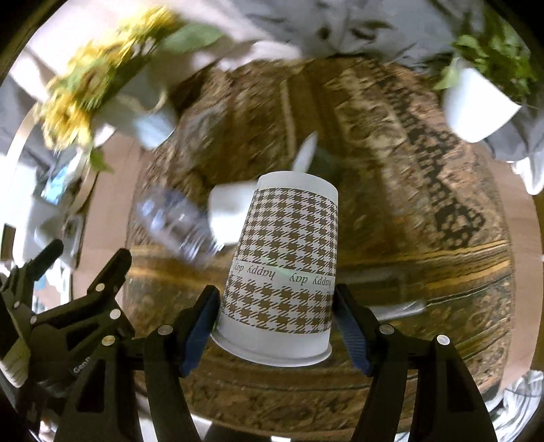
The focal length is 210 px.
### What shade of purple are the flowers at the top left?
They aren't purple; they're yellow.

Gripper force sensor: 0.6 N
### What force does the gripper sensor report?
0.6 N

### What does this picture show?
Black gripper fingers hold a patterned item over a brown surface scattered with small bright reflections, with flowers and a potted plant near the edges.

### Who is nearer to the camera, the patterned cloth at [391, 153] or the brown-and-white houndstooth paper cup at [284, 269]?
brown-and-white houndstooth paper cup

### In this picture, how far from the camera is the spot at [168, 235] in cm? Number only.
21.5

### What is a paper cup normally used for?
It is used for holding drinks.

